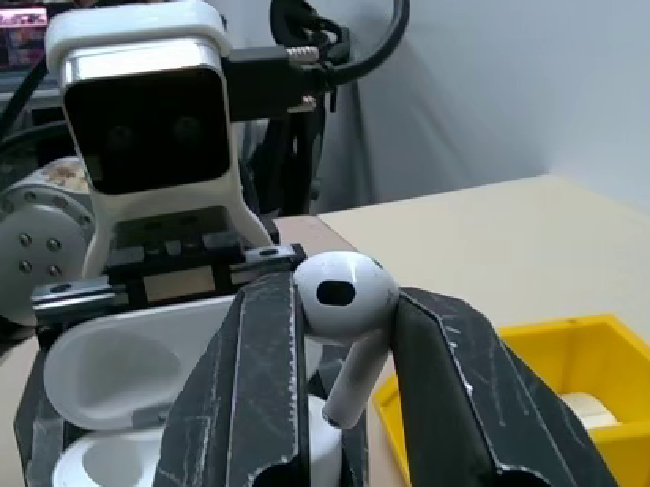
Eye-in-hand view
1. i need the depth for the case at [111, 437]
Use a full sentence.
The range from the camera to the case at [111, 437] is 13.8 cm.
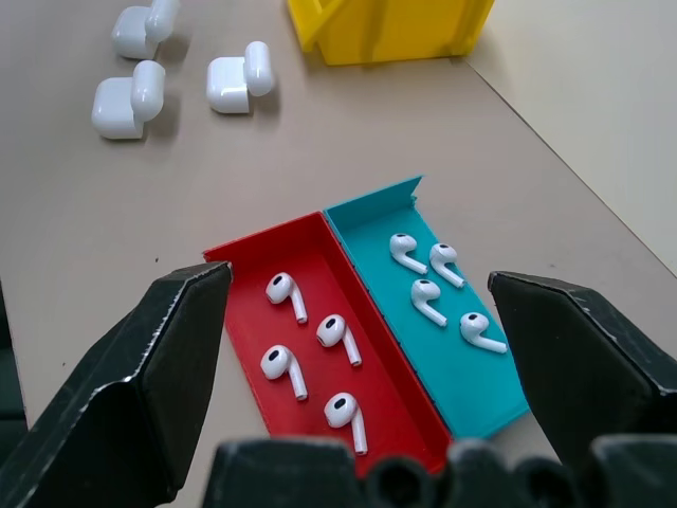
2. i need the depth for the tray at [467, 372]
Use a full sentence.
The range from the camera to the tray at [467, 372] is 22.8 cm.
